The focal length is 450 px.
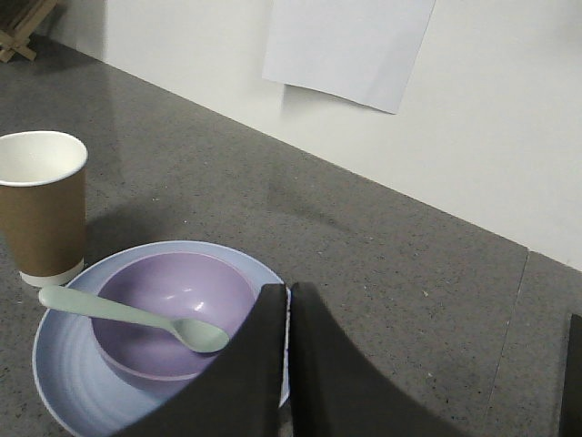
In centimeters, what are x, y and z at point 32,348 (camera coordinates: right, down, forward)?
(-22.1, 12.1, 38.4)

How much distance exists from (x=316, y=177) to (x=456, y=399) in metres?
0.367

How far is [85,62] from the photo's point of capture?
91.1 centimetres

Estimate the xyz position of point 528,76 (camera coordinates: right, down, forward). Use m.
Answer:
(0.274, -0.150, 0.536)

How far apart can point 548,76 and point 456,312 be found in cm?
28.9

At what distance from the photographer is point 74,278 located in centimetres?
41.8

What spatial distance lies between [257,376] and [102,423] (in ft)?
1.053

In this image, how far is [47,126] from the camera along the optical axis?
689mm

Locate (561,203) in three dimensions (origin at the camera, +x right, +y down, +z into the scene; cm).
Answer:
(33.5, -0.1, 57.7)

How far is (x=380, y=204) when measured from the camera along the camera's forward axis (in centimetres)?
65.2

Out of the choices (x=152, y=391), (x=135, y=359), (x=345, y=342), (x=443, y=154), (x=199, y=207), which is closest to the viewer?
(x=345, y=342)

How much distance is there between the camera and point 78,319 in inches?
15.66

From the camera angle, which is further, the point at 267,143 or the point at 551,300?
the point at 267,143

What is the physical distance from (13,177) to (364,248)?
38.3cm

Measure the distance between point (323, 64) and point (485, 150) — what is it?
246 millimetres

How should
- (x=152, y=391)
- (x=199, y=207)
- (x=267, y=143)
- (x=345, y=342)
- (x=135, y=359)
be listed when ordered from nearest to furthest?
(x=345, y=342) → (x=152, y=391) → (x=135, y=359) → (x=199, y=207) → (x=267, y=143)

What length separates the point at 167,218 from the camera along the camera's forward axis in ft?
1.816

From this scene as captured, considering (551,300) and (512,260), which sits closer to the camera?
(551,300)

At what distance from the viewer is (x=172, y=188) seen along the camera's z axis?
1.987ft

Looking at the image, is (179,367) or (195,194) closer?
(179,367)

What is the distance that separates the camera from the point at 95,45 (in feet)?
2.992

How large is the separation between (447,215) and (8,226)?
537mm

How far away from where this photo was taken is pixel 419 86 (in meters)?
0.603
